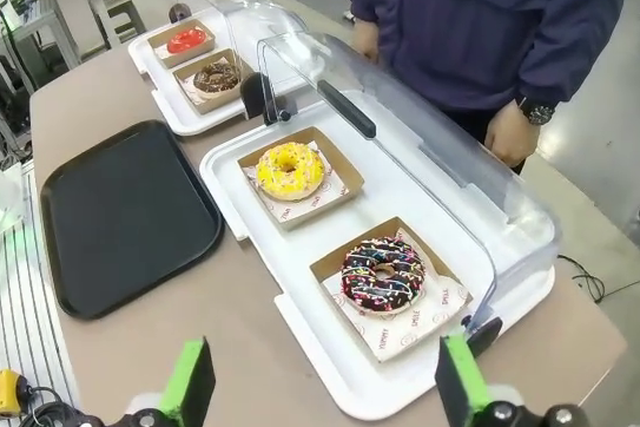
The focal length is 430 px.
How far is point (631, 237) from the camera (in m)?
1.365
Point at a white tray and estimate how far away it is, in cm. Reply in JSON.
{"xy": [369, 389], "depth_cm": 40.8}
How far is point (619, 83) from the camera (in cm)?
196.1
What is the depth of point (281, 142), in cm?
62.5
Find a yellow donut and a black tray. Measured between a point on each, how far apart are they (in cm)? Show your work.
Yellow donut: at (290, 170), depth: about 60.4 cm
Black tray: at (131, 215), depth: about 61.2 cm
Gap across the image: about 25.3 cm
Depth gap = 61.2 - 60.4 = 0.8 cm
Total distance = sqrt(gap across the image^2 + depth gap^2) = sqrt(25.3^2 + 0.8^2) = 25.3 cm
